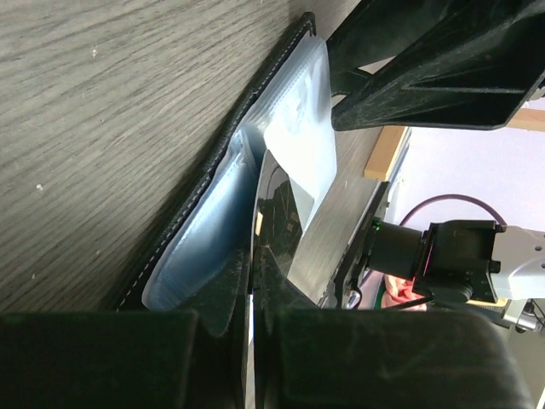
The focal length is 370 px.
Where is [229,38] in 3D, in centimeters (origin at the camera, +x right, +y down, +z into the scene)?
(-1.5, -5.7, 12.7)

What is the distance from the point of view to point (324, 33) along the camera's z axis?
20.1cm

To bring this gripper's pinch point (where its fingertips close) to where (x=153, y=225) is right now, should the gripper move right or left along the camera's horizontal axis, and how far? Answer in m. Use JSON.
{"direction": "left", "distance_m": 0.028}

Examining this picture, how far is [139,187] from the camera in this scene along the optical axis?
0.343ft

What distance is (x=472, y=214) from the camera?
738mm

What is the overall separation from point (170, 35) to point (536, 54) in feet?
0.450

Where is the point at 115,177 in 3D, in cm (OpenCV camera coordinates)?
(-4.2, -0.7, 9.6)

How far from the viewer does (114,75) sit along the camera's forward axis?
88 mm

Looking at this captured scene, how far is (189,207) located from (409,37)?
145 mm

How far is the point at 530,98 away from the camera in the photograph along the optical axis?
0.170 meters

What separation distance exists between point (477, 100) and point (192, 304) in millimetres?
160

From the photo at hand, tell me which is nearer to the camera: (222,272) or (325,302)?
(222,272)

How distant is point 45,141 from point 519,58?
6.79 inches

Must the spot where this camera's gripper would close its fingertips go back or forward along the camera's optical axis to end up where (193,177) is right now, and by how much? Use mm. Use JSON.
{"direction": "back", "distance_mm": 22}

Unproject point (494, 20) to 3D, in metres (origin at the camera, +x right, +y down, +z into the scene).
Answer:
(0.077, -0.064, 0.130)

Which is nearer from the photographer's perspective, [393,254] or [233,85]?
[233,85]

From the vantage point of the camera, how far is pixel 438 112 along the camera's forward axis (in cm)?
17.9

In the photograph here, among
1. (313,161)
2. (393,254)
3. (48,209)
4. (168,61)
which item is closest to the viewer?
(48,209)

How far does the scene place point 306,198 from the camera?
196 mm

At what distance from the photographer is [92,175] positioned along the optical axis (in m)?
0.089

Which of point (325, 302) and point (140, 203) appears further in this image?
point (325, 302)

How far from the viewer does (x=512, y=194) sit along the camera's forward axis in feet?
2.251

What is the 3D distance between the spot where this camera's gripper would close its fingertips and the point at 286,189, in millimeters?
37

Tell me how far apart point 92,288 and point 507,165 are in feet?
2.398

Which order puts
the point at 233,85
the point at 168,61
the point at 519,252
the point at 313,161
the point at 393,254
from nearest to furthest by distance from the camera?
the point at 168,61, the point at 233,85, the point at 313,161, the point at 519,252, the point at 393,254

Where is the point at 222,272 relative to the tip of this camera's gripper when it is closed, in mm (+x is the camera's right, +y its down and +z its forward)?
(-5, 1, -40)

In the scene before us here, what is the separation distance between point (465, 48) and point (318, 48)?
0.195ft
